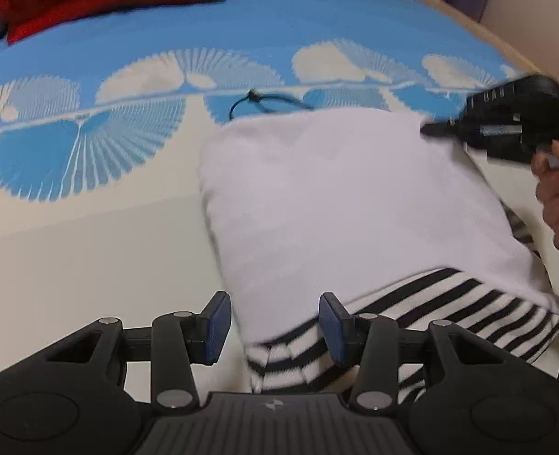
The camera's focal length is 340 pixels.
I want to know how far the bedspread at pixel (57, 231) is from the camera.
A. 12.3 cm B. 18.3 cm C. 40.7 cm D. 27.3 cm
D.
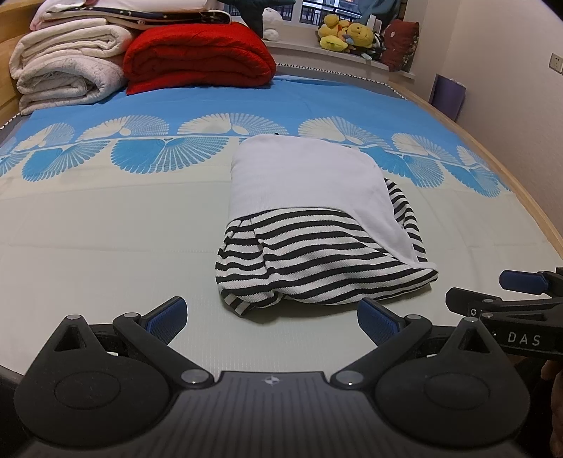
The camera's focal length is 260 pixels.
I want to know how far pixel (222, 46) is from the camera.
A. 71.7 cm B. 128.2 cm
A.
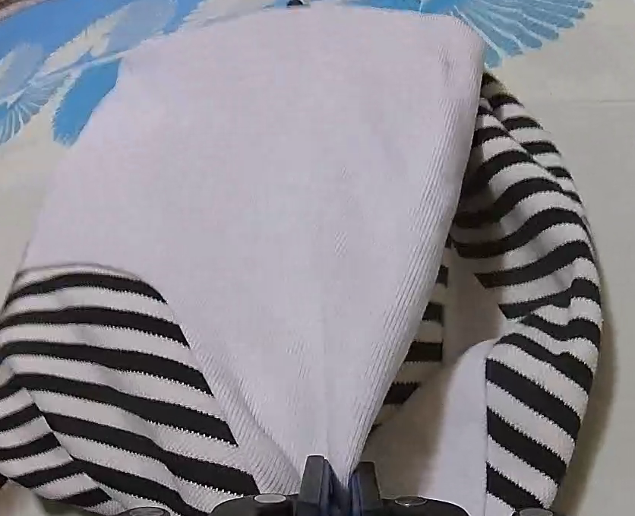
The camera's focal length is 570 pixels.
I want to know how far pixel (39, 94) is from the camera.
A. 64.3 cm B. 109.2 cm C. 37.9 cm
A.
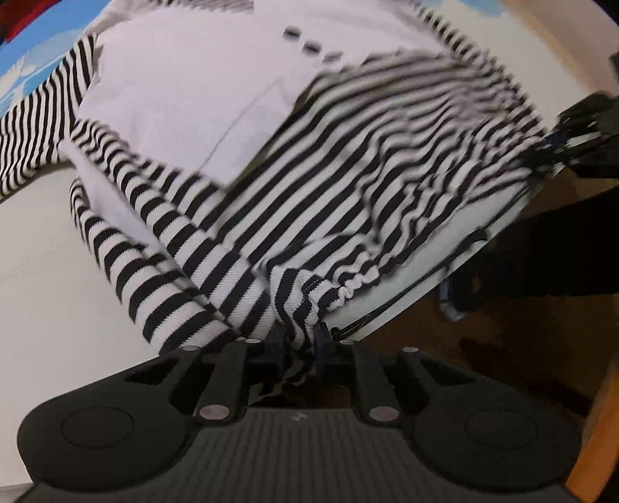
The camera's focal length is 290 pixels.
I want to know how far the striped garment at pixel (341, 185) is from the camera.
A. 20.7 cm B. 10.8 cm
A.
